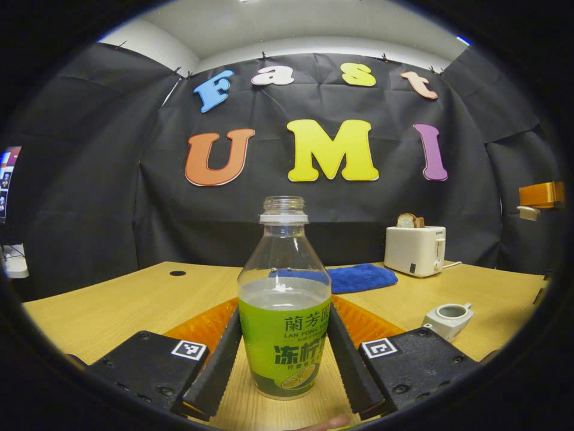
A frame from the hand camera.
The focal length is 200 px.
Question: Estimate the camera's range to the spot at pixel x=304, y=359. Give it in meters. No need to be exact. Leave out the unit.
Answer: 0.08

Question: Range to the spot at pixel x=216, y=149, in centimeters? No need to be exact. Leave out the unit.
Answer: 67

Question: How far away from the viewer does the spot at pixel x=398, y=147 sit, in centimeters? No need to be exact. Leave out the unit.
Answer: 62

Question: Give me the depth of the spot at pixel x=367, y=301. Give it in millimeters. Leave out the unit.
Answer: 304

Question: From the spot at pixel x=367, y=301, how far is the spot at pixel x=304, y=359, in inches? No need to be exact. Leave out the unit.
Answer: 11

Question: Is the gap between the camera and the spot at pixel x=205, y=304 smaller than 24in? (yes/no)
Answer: Yes

